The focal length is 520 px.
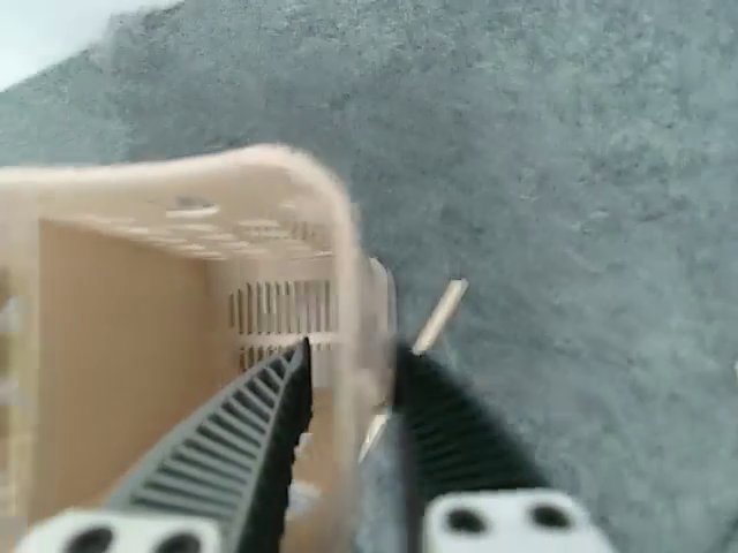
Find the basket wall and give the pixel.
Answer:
(356,265)

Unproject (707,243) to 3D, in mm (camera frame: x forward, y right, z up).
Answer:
(201, 133, 12)

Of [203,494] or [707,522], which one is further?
[707,522]

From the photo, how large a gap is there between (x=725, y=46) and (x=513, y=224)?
0.104 meters

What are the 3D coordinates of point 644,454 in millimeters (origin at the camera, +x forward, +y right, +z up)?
(200, 109, -69)

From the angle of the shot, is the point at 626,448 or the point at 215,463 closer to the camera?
the point at 215,463

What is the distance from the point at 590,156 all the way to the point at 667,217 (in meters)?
0.037

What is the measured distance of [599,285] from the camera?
0.676 feet

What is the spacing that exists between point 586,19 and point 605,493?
0.183 metres

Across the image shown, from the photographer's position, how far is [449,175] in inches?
8.16

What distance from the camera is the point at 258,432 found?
0.096 meters

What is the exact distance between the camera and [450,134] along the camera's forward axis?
206mm

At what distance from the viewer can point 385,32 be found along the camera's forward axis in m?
0.210

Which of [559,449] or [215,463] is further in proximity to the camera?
[559,449]

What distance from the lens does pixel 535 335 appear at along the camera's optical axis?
0.688 feet

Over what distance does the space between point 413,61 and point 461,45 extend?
1.9 centimetres

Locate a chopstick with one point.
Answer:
[438, 318]

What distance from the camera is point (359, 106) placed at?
213 millimetres

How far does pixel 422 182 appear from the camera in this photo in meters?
0.208
